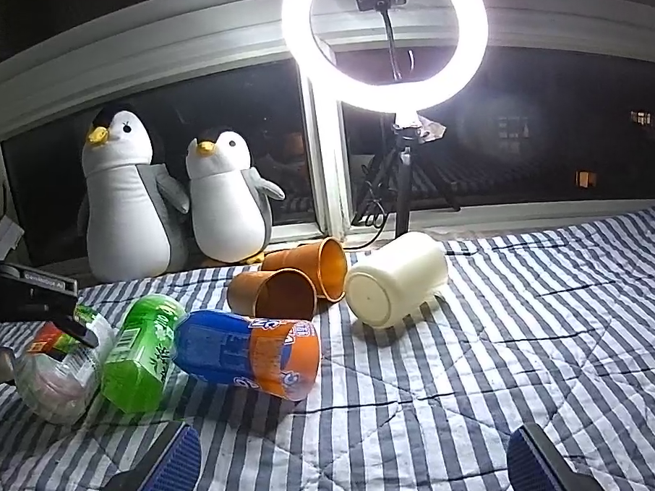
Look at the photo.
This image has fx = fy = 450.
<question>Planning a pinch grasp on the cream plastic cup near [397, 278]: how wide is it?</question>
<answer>0.077 metres.</answer>
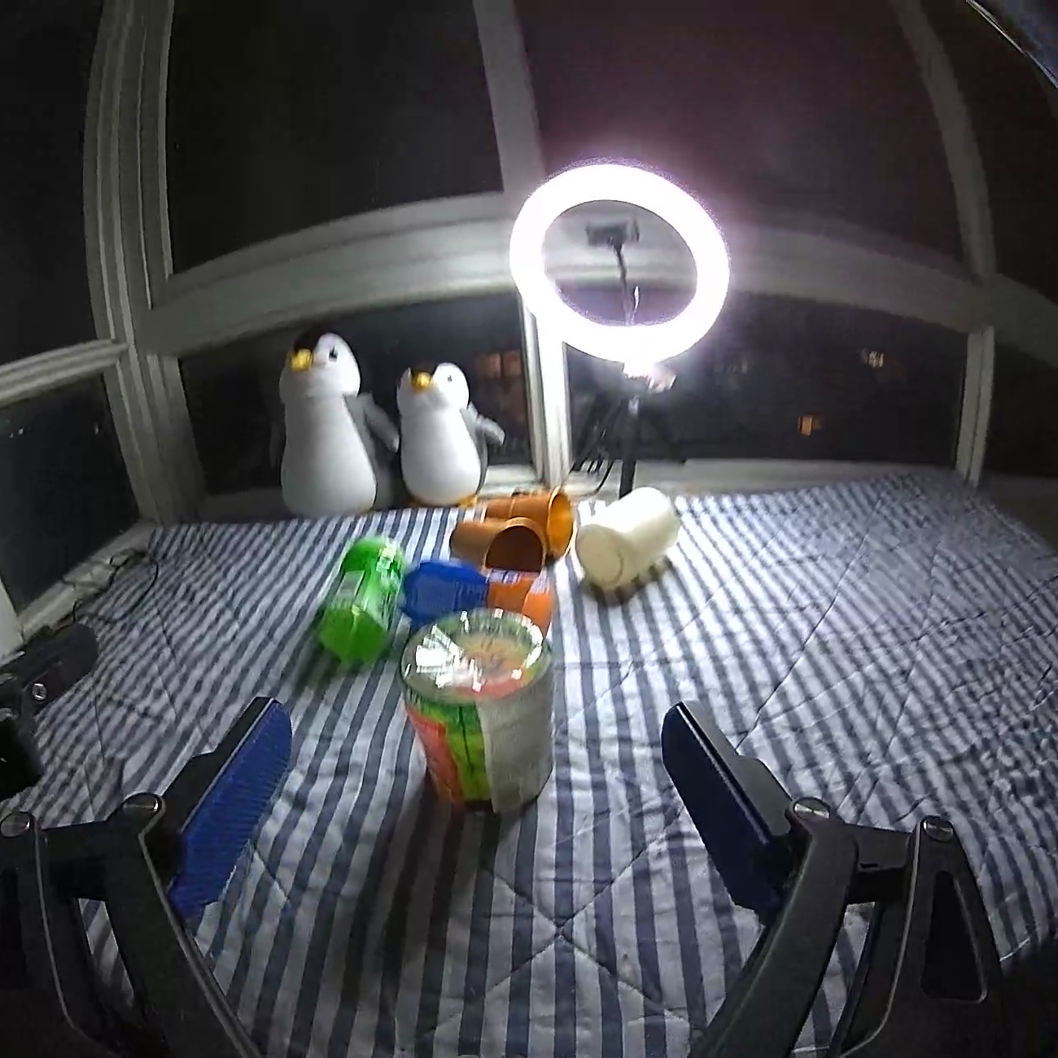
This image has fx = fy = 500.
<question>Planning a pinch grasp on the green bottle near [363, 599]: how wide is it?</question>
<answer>0.065 metres.</answer>
